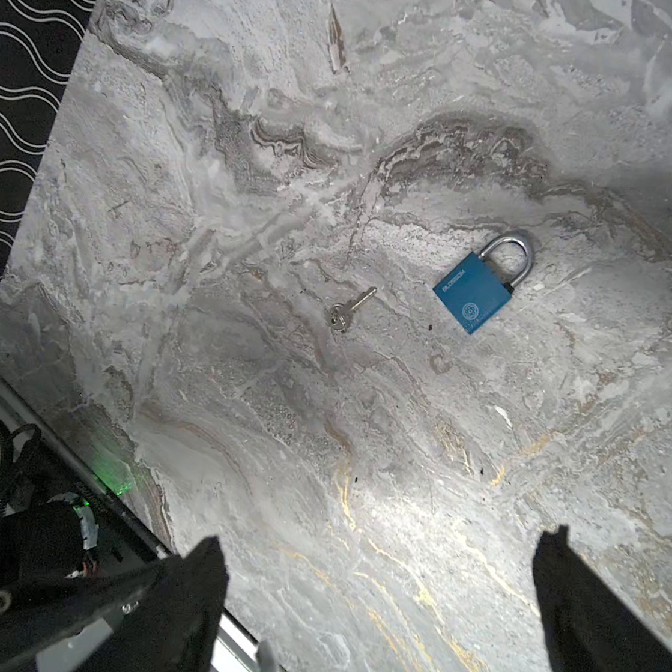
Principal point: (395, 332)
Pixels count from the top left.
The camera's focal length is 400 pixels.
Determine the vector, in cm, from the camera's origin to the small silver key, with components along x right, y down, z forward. (-2.8, -1.3, 29.7)
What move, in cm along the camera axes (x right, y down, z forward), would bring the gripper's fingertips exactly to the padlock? (6.0, -7.2, 15.7)
